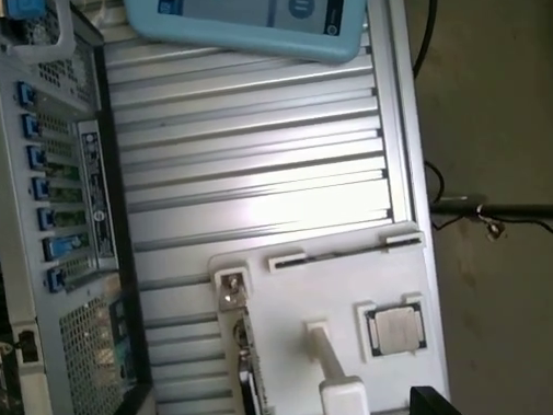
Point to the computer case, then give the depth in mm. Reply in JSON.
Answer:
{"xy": [76, 176], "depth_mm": 383}

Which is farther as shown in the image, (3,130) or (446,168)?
(446,168)

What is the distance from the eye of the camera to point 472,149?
130.6cm

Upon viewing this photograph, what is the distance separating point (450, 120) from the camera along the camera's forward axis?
51.16 inches

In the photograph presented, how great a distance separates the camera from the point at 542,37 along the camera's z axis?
1.32 m

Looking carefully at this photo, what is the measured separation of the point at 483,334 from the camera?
1306 mm

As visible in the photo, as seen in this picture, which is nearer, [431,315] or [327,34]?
[327,34]

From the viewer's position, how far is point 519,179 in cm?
132.1

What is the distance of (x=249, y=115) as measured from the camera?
42.1cm

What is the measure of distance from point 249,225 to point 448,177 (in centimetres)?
103.1

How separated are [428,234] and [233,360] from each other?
0.752ft

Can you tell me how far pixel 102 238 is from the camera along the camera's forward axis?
0.40m

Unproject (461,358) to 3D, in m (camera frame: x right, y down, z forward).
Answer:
(0.553, 0.454, 1.301)

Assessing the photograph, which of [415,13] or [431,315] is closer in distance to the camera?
[431,315]

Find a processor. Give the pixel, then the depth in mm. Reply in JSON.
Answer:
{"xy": [398, 327], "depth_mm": 410}

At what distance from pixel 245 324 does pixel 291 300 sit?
8.4 centimetres

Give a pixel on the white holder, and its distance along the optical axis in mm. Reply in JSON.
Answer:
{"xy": [337, 286], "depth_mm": 418}

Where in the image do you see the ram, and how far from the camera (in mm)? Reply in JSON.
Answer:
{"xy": [400, 241], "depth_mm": 404}

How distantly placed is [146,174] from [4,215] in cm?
17.7

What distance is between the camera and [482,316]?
130.5 cm

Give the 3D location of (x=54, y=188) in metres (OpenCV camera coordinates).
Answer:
(-0.176, -0.015, 0.330)
